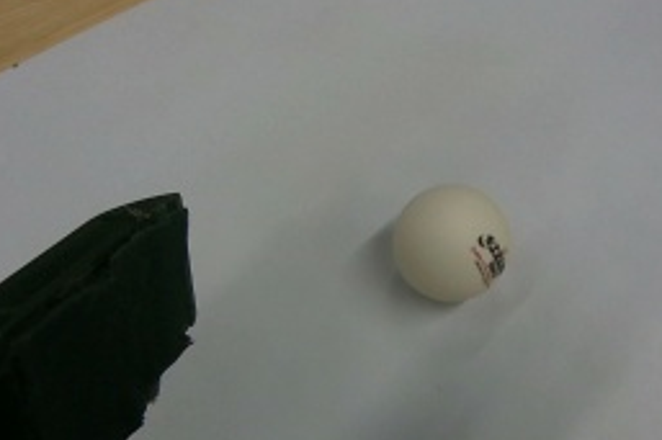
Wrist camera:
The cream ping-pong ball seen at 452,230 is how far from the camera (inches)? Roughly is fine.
approximately 7 inches
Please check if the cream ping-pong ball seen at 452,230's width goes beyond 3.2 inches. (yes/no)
no
